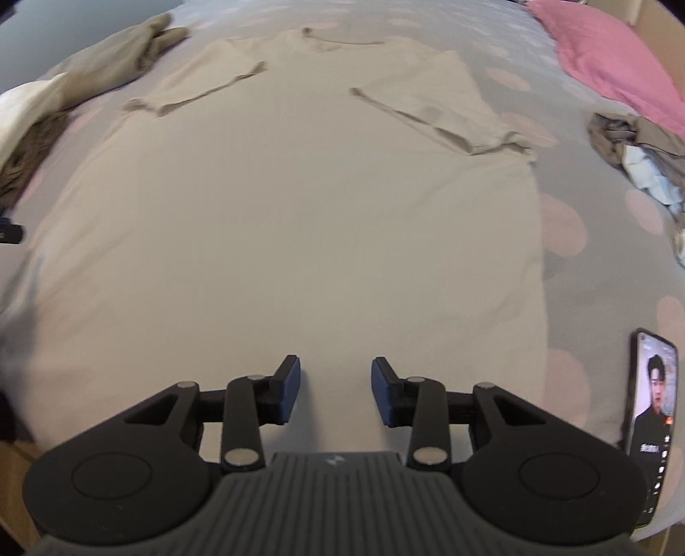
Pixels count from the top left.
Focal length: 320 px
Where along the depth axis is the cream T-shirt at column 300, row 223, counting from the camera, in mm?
221 mm from the camera.

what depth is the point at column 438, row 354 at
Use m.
Estimated at 0.17 m.

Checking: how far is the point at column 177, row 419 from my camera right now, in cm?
That's 7 cm.

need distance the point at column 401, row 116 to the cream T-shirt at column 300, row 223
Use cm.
My estimate is 17 cm.

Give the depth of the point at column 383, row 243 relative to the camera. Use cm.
About 21 cm.

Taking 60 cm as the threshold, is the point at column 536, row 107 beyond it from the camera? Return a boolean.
False

